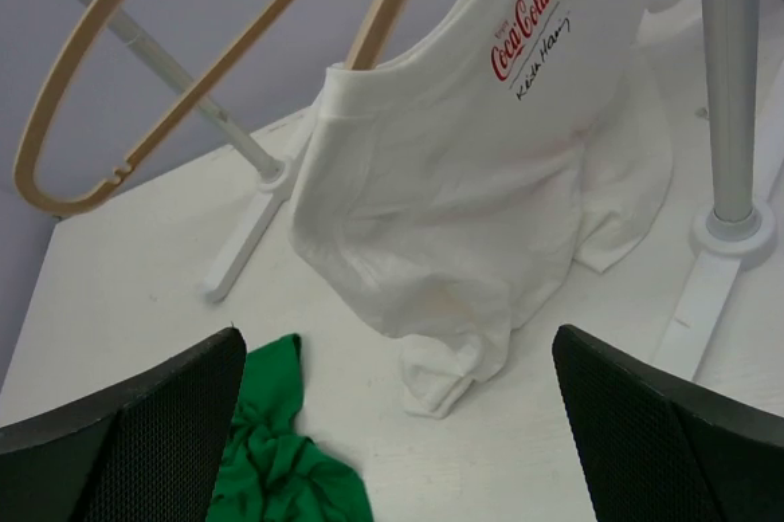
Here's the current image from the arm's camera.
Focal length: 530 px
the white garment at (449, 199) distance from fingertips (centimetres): 20.4
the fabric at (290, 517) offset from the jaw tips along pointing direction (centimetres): 4.0
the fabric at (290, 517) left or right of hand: left
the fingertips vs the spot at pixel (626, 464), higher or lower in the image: higher
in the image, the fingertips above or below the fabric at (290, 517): above
